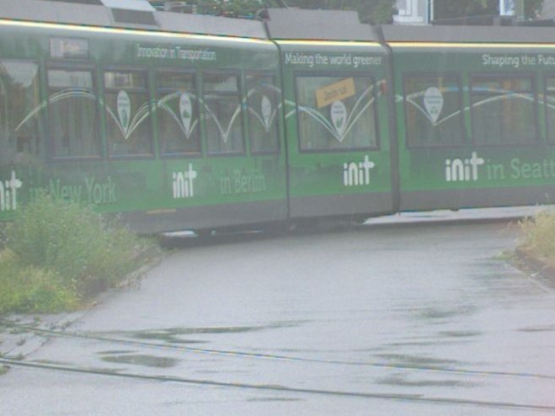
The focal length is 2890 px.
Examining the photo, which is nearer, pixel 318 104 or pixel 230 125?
pixel 230 125

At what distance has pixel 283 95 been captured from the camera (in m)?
42.7

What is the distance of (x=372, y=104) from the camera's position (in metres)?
45.5

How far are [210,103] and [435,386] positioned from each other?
23.8m

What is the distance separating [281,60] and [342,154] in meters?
2.46

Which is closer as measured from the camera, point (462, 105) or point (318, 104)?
point (318, 104)

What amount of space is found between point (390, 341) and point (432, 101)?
87.2 feet

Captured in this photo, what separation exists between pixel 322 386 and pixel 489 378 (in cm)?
106

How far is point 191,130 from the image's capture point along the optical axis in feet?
129

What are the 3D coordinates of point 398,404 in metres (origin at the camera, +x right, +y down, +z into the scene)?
(0.65, 1.06, 15.58)

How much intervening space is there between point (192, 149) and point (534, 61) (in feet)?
35.0

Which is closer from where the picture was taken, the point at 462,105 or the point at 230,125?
the point at 230,125

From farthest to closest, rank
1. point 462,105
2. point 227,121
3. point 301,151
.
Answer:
point 462,105, point 301,151, point 227,121

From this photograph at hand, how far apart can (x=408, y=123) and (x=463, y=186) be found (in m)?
1.52

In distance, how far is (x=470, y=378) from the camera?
17.3m

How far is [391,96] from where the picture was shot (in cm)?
4602

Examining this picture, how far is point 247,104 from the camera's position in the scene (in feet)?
135

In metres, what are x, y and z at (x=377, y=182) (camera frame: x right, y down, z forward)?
(1.58, -0.40, 45.56)

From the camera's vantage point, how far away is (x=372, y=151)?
4541cm

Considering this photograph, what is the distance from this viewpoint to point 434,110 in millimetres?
46863

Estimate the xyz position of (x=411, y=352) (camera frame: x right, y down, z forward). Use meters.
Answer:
(0.90, 0.96, 19.38)

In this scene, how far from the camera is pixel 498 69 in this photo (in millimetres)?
47779

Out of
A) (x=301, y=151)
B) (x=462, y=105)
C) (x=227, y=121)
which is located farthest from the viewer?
(x=462, y=105)
